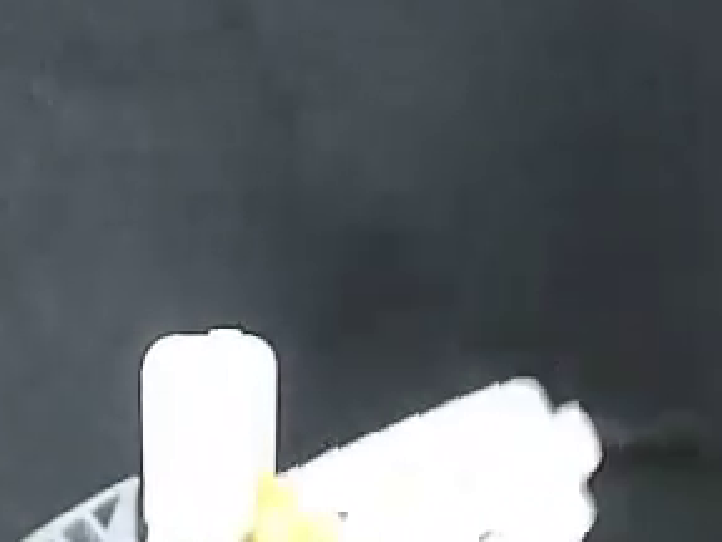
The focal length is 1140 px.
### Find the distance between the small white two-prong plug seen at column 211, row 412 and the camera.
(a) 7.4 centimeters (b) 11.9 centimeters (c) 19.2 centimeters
b

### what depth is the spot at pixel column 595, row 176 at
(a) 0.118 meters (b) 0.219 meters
b

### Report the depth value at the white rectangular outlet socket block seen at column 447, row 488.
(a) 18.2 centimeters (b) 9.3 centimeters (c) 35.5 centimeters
a

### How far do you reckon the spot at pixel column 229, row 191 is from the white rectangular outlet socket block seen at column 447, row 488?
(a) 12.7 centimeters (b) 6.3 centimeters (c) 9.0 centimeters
b

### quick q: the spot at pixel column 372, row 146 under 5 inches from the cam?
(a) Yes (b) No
b

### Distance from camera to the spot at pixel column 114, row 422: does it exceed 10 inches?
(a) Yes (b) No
b

